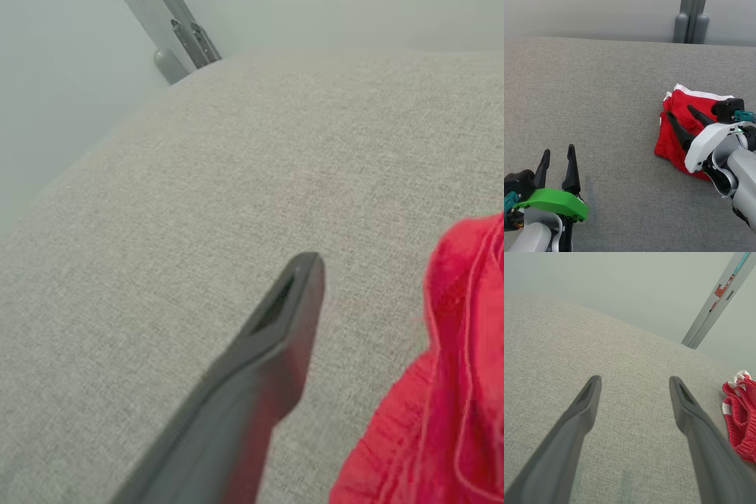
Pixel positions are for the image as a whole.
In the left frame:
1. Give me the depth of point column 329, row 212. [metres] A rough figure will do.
The image puts point column 329, row 212 at a depth of 0.28m.
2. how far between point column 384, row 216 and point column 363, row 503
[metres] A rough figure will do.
distance from point column 384, row 216 to point column 363, row 503 is roughly 0.15m
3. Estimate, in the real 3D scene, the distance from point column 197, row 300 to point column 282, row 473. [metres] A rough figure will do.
The vector from point column 197, row 300 to point column 282, row 473 has a length of 0.11m.
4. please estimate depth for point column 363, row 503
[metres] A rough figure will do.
The camera sees point column 363, row 503 at a depth of 0.14m.
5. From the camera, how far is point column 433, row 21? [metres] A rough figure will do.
In camera coordinates, point column 433, row 21 has a depth of 0.68m.
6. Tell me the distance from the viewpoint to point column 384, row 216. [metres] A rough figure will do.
From the lens, point column 384, row 216 is about 0.26m away.
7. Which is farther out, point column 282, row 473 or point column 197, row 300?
Looking at point column 282, row 473 and point column 197, row 300, the one further back is point column 197, row 300.
